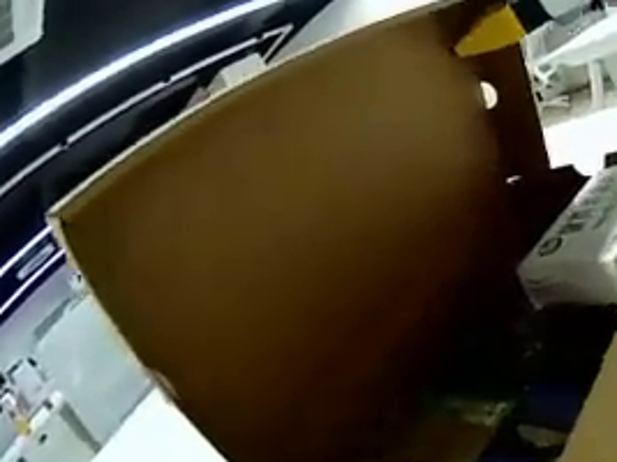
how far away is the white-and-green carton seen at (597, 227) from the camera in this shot 0.224m.
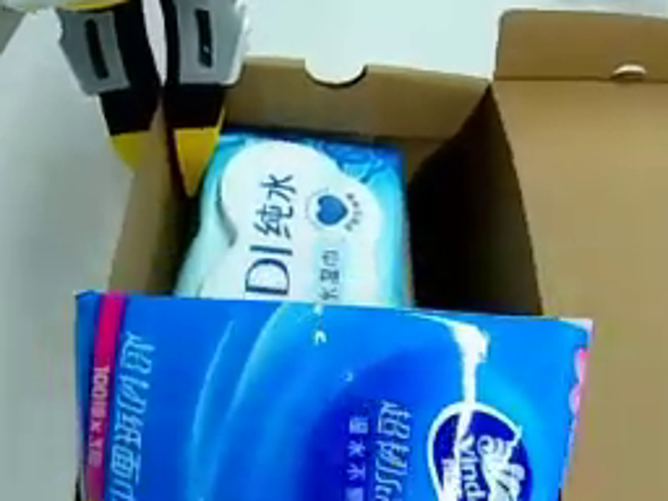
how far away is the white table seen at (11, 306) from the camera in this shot 0.260m.
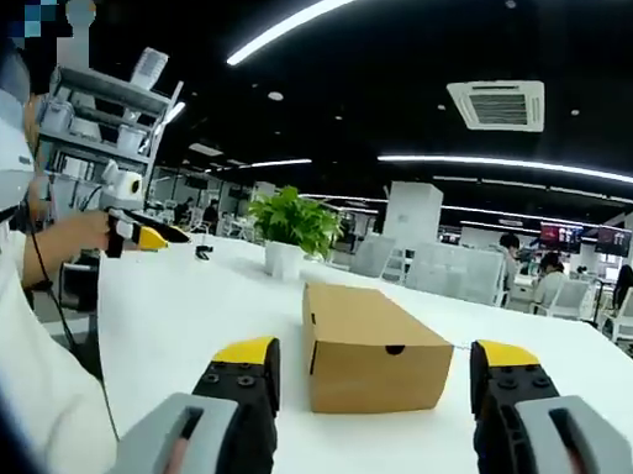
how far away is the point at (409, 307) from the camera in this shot 0.779m.
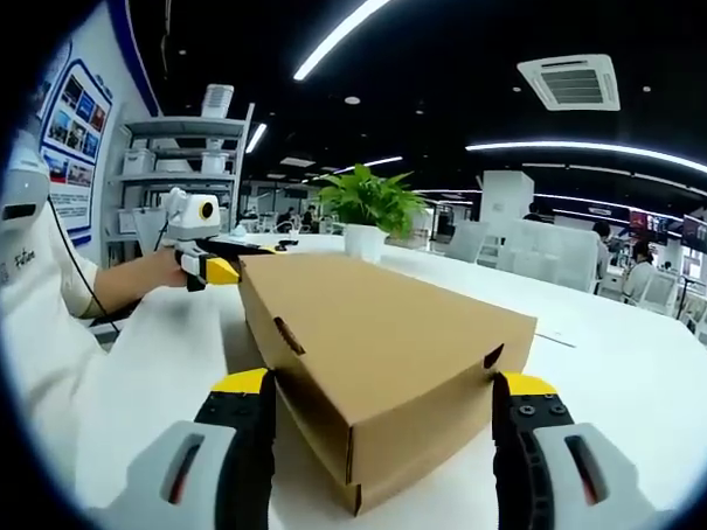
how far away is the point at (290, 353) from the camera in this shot 0.103m.
